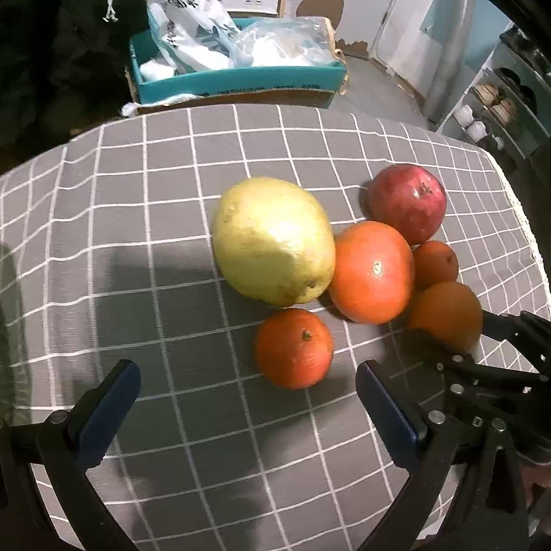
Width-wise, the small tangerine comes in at 42 mm.
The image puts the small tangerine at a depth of 125 mm.
